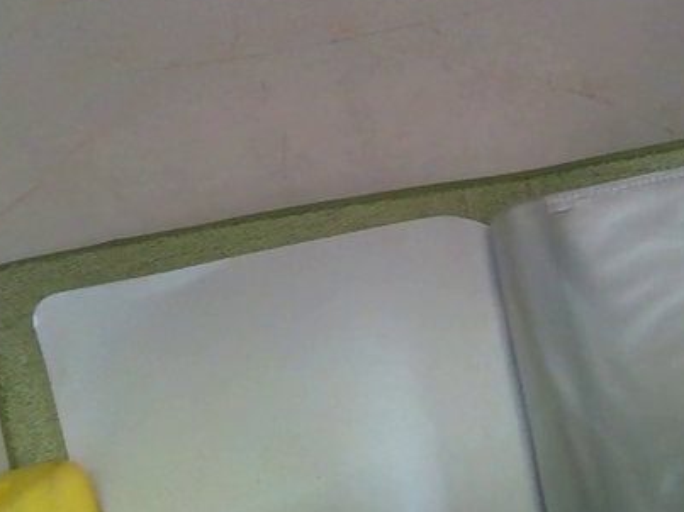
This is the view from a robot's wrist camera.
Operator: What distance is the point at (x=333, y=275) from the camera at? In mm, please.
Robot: 107 millimeters
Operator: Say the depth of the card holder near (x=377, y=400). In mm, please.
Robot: 107 millimeters
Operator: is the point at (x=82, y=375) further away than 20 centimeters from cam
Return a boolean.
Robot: false
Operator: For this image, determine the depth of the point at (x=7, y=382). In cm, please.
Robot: 10.0 centimeters
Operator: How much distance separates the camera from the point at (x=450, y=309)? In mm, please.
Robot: 109 millimeters
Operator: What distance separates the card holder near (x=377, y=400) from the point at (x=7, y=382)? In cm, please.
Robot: 5.4 centimeters
